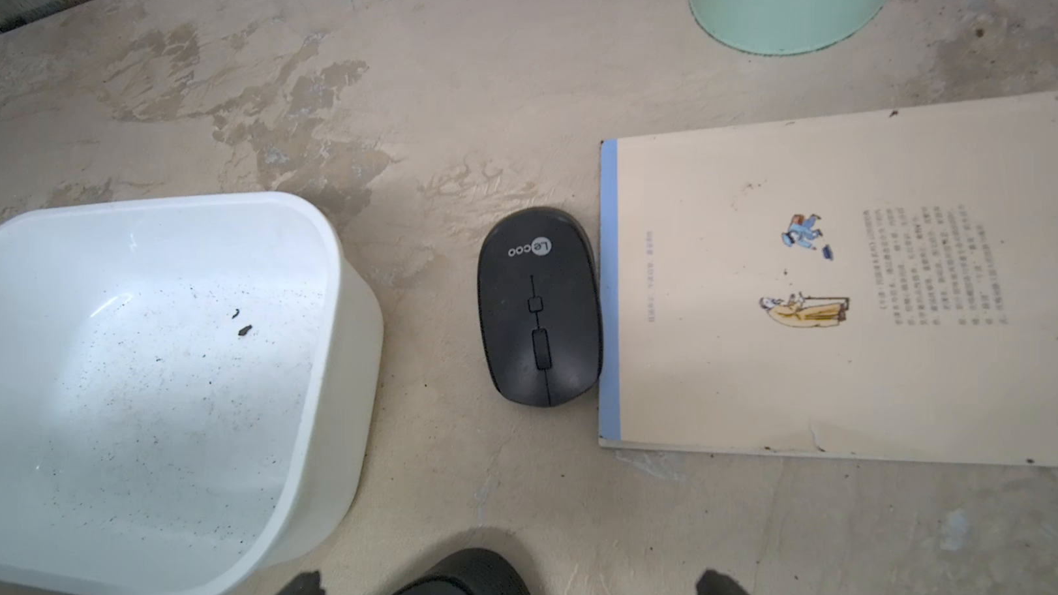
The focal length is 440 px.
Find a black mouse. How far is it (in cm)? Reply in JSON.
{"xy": [538, 279], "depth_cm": 20.6}
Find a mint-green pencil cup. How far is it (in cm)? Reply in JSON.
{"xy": [773, 10], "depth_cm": 23.0}
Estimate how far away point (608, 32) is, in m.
0.28
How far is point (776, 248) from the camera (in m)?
0.21
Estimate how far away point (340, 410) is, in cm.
19.2
